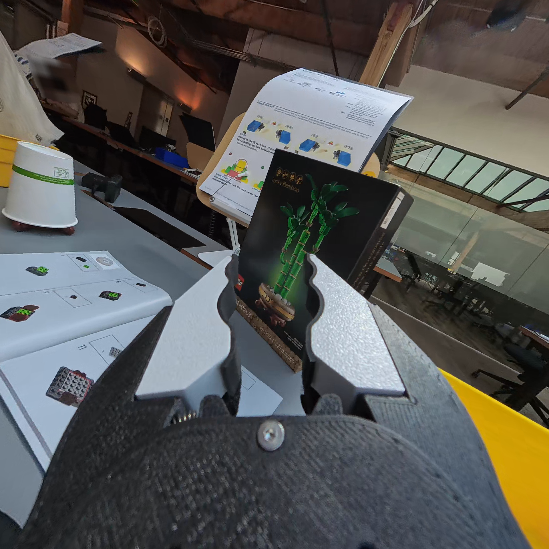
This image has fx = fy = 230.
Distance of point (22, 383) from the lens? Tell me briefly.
183 millimeters from the camera.

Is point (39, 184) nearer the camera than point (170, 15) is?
yes

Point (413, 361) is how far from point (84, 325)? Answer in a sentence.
That's roughly 300 millimeters.

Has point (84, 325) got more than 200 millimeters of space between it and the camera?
yes

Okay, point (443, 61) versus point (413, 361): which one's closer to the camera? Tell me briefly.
Going with point (413, 361).

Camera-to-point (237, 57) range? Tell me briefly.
Roughly 4412 millimeters.

